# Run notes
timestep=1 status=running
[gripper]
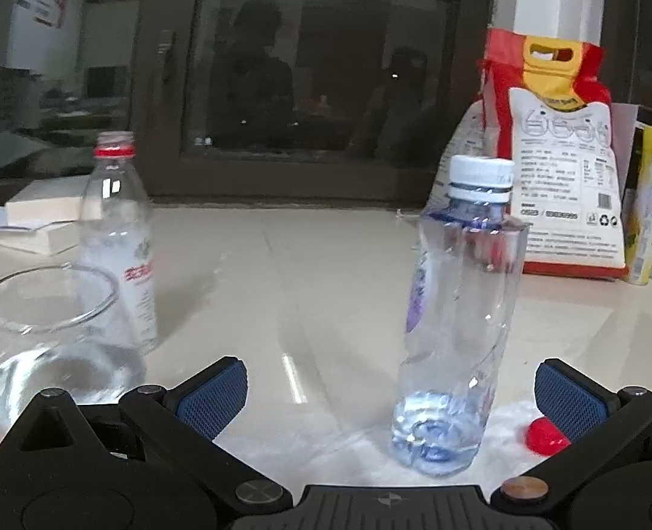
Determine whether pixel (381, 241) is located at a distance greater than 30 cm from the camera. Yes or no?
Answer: yes
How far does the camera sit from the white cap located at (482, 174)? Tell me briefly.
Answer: Depth: 20.0 cm.
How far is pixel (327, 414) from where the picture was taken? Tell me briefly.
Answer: The depth is 30.2 cm.
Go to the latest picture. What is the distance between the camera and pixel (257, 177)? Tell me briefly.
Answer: Estimated at 86.9 cm.
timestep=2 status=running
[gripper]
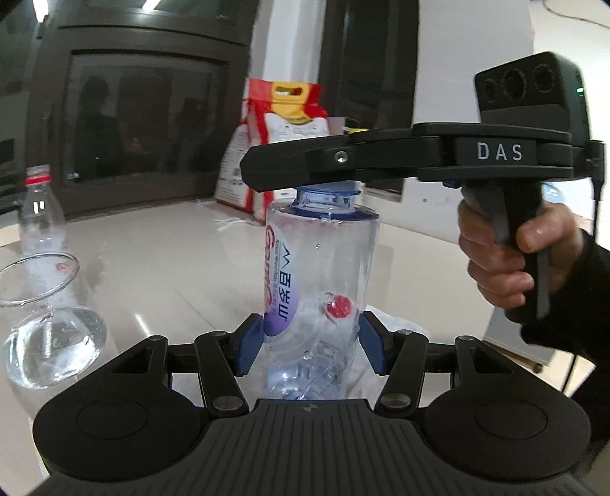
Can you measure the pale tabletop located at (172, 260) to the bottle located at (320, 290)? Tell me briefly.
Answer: I get 38.9 cm.
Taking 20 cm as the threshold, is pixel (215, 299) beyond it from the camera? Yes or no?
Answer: yes
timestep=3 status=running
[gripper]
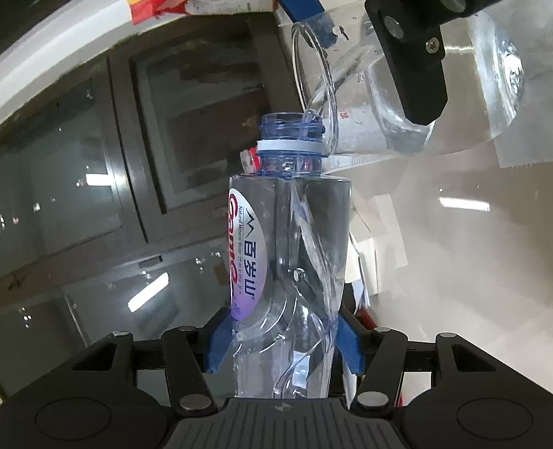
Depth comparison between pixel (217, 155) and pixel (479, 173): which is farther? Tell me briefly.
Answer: That would be pixel (217, 155).
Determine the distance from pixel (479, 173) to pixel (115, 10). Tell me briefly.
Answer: It comes to 106.6 cm.
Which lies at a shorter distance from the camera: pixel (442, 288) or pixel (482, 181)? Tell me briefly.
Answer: It looks like pixel (482, 181) is nearer.
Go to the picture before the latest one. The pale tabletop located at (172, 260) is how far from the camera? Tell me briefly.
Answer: Around 43.2 cm.
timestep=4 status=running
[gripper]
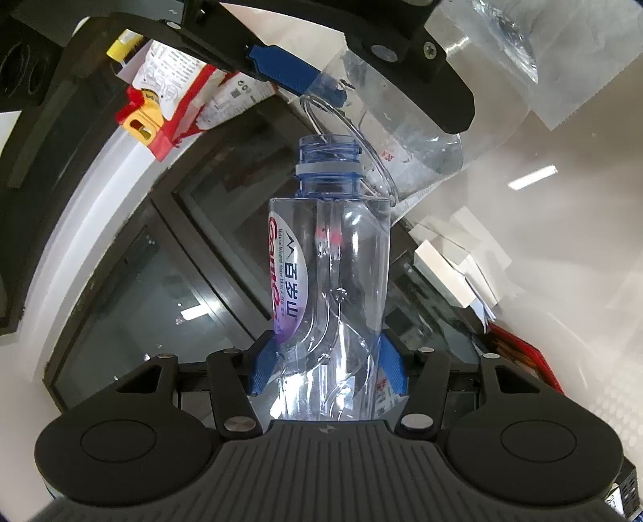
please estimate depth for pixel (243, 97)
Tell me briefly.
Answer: About 69.0 cm.
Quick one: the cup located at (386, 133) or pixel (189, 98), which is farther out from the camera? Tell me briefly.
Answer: Pixel (189, 98), it's more distant.
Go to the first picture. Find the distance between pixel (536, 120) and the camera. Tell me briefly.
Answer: Around 56.9 cm.
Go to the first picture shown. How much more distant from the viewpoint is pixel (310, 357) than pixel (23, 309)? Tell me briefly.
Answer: Close to 21.7 cm.
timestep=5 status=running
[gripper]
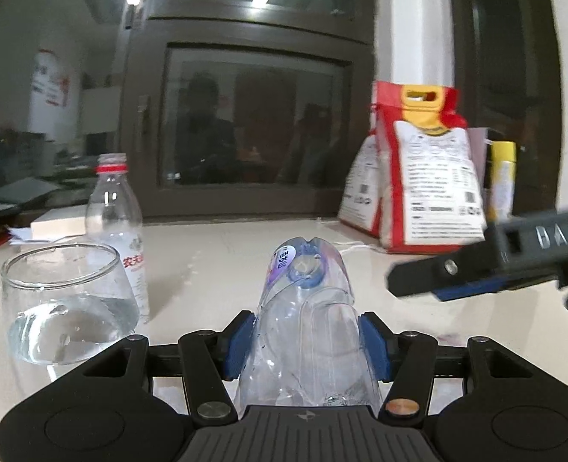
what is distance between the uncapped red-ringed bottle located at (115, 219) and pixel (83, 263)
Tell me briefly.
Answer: Roughly 13.4 cm.
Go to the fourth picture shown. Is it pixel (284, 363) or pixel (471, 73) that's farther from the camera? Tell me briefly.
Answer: It's pixel (284, 363).
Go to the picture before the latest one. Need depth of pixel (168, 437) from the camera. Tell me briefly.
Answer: Looks like 5.0 cm.
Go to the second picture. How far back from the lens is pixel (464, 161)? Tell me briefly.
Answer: Depth: 7.9 cm.
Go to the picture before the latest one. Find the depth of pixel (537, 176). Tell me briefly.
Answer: Around 19.5 cm.
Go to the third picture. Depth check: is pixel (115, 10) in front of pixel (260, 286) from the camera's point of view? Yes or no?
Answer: no
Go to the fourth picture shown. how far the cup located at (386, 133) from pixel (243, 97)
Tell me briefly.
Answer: Just about 74.8 cm.
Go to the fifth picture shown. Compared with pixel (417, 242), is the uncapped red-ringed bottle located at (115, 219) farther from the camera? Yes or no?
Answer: no
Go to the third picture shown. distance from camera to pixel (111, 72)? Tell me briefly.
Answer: Maybe 79.4 cm.
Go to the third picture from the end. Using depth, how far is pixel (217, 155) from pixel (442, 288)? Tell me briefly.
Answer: Close to 70.4 cm.
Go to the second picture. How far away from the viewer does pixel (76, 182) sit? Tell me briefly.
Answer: About 57.7 cm.
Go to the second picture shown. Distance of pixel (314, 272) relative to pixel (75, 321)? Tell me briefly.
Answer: It's about 12.7 cm.
